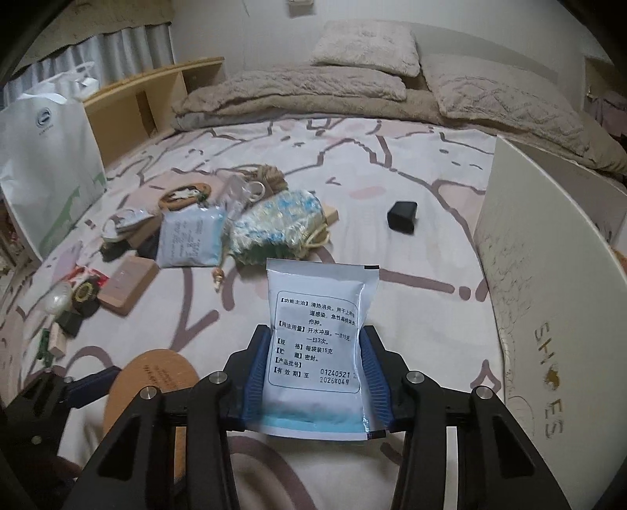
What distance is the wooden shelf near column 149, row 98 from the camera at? 706mm
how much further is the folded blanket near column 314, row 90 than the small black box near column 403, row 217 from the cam 369mm
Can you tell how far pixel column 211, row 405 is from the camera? 62mm
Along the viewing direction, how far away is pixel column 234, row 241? 204mm
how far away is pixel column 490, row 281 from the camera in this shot 169mm
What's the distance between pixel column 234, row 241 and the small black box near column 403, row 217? 159mm
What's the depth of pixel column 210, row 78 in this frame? 891mm
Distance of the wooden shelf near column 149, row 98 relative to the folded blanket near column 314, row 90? 816mm
